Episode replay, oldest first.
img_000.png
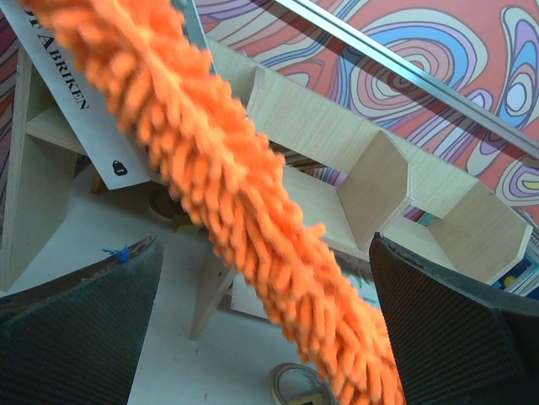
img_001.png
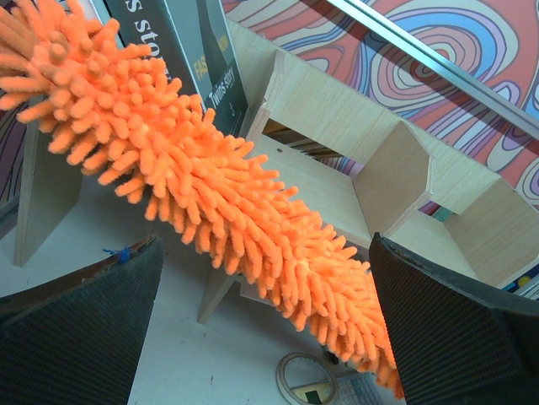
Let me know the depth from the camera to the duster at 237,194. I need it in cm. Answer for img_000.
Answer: Roughly 18.4 cm
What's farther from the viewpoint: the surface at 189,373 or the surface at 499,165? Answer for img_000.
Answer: The surface at 499,165
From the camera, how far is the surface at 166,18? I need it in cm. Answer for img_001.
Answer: Roughly 21.6 cm
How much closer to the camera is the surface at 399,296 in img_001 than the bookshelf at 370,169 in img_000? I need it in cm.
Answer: 32.4 cm
